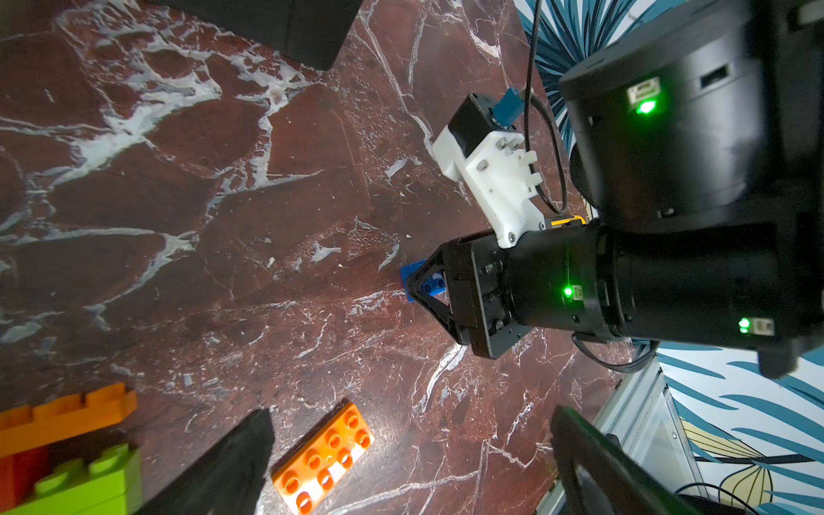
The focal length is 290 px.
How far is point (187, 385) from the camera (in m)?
0.172
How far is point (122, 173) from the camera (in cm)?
17.5
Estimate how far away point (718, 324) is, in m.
0.111
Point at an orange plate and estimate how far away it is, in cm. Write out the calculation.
Position in the image: (310, 474)
Endpoints: (308, 442), (341, 477)
Size in the image = sqrt((341 - 308)**2 + (477 - 442)**2) = 48 px
Real size ~ 3.3 cm
Distance = focal length * real size / size in the image = 290 * 3.3 / 48 = 19.9 cm
